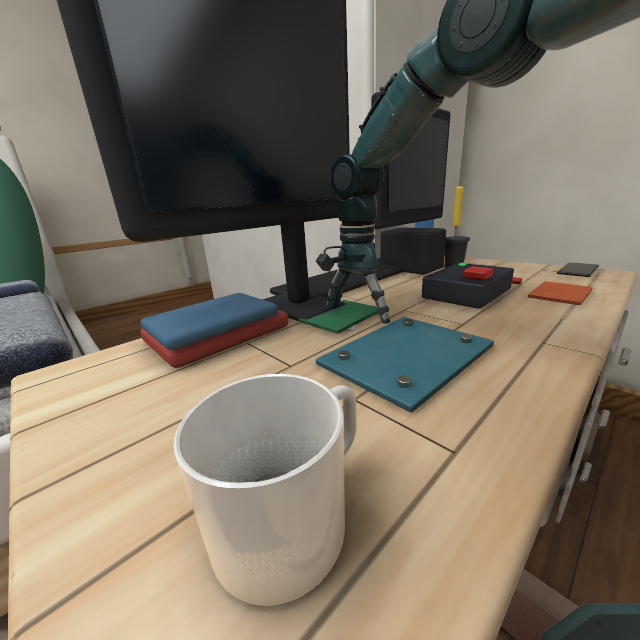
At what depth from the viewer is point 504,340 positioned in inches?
18.94

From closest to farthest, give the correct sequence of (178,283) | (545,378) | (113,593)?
1. (113,593)
2. (545,378)
3. (178,283)

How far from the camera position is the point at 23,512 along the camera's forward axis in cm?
25.1

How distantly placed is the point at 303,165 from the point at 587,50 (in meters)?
1.339

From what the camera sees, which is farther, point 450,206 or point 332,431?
point 450,206

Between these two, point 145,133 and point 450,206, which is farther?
point 450,206

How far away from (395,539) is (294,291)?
49.8 cm

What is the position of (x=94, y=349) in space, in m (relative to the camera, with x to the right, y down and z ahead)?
(-1.043, 0.136, 1.428)

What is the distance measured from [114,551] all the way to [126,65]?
1.642 feet

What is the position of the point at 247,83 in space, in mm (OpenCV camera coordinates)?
(-111, -362, 473)

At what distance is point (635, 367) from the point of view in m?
1.284

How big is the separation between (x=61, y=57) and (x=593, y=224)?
3744 millimetres

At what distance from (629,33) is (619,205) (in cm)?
55.8

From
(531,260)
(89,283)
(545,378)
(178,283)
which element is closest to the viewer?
(545,378)

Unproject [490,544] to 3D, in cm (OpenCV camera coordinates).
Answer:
(11.4, 15.1, 20.7)

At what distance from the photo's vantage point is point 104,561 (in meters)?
0.212

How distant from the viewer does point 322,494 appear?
16.6 cm

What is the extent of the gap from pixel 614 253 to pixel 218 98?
5.037ft

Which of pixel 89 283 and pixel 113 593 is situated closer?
pixel 113 593

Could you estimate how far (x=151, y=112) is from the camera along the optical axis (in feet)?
1.305

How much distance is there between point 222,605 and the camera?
185mm

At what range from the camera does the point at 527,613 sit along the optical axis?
71.0cm

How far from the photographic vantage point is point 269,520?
6.02 inches
